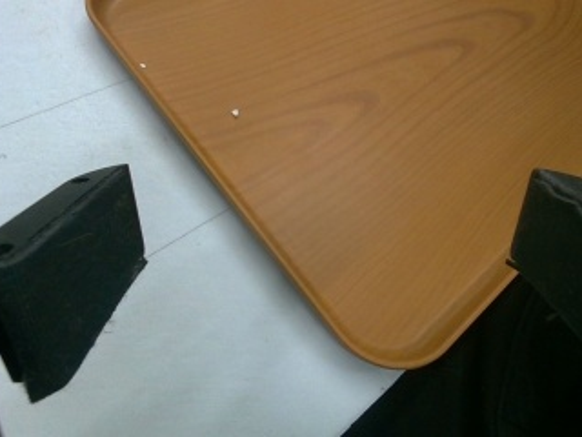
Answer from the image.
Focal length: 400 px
How far is the surface at column 182, row 162 from me, looking through this camera?
Answer:
19.4cm from the camera.
Camera-to-surface at column 199, row 233 range?
Answer:
Somewhere near 18.1cm.
Tell me how far it is between the surface at column 468, row 396 and the surface at column 199, row 233.
Answer:
Roughly 14.0cm.
Estimate the camera's range to the surface at column 371, row 408.
Answer:
I'd estimate 16.3cm.
What is the depth value of the surface at column 468, row 396?
Answer:
Around 17.2cm.
Can you tell how far the surface at column 17, row 212 is from the camera?
Answer:
16.7cm or so.
what depth is the surface at column 113, row 201 at
Answer:
It's roughly 8.1cm from the lens.
please estimate depth for the surface at column 402, row 366
Answer:
Looks like 16.3cm.
